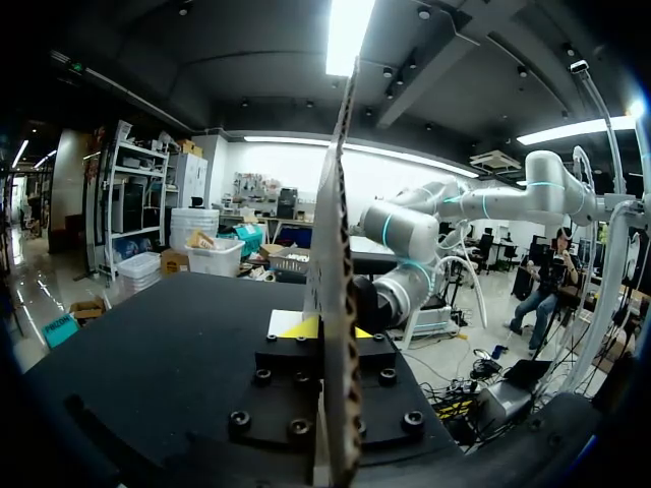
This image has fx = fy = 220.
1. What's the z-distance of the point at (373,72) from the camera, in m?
Estimated at 2.598 m.
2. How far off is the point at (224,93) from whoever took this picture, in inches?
Maybe 132.2 in.
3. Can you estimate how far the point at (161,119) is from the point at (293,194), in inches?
Just about 138.1 in.
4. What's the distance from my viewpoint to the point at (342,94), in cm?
Close to 345.3 cm.
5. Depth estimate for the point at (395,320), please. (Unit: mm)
Estimated at 343 mm.
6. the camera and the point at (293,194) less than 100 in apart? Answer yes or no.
No.
